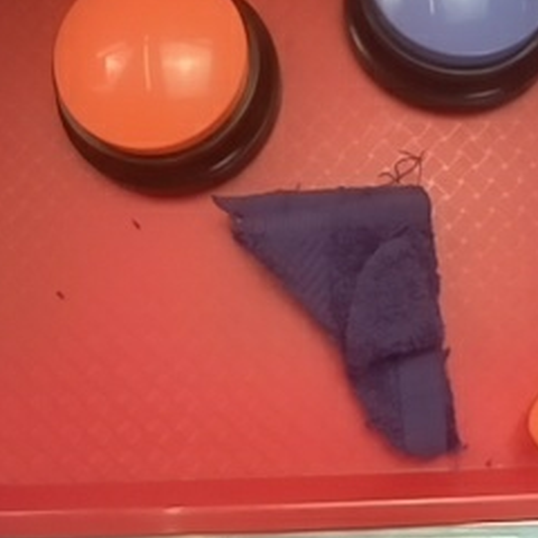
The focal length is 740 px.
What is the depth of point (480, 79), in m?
0.271
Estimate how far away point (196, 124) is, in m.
0.251
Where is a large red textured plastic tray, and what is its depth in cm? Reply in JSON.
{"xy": [88, 370], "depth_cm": 27.8}
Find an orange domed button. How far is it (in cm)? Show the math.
Pixel: (153, 48)
Endpoints: (54, 59), (249, 59)
Apparent span = 249 - 54 = 195 px
Actual span ≈ 6.7 cm
Depth = focal length × actual span / apparent span = 740 × 6.7 / 195 = 25.4 cm
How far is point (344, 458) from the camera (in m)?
0.279
